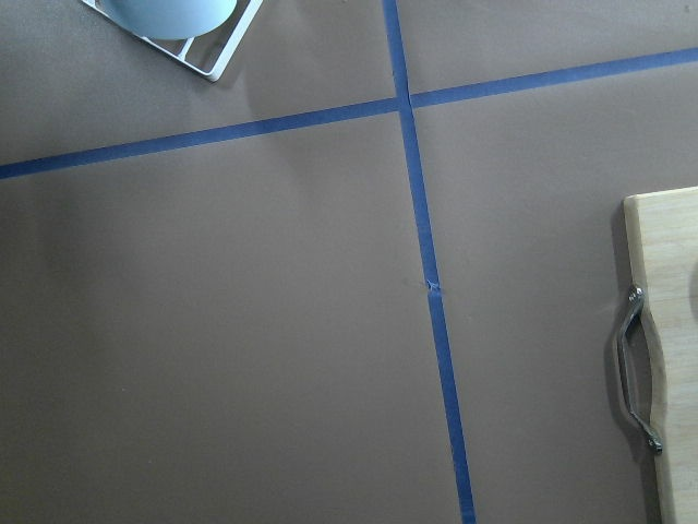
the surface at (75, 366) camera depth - 37.7 cm
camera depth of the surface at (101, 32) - 37.2 cm
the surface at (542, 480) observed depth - 36.5 cm
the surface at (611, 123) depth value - 35.8 cm
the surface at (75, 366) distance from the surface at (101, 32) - 24.8 cm
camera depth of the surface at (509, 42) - 36.0 cm
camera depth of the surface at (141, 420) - 37.6 cm
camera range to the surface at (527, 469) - 36.5 cm
